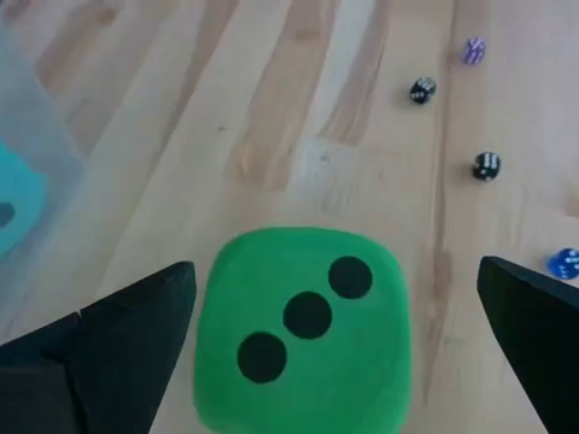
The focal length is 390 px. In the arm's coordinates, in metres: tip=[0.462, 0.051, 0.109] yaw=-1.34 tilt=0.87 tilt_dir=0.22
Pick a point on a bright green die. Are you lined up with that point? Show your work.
Bright green die: at (300, 328)
Where the gripper would land if lowered vertically: (337, 316)
Offset right in the image: about -0.012 m
Offset up in the image: about -0.004 m
Image right, in the arm's axes = (cos(yaw), sin(yaw)) = (cos(-1.34), sin(-1.34)) = (0.229, -0.973)
Image up, in the arm's axes = (-sin(yaw), cos(yaw)) = (0.973, 0.229)
Move = offset right * image right + offset up * image up = -0.012 * (0.229, -0.973) + (-0.004) * (0.973, 0.229) = (-0.007, 0.011) m
Goal = tip + move = (0.462, 0.051) + (-0.007, 0.011) = (0.455, 0.062) m
Length of the move = sqrt((-0.007)^2 + 0.011^2) = 0.013 m
Lined up (within 0.02 m)? 0.013 < 0.02, so yes
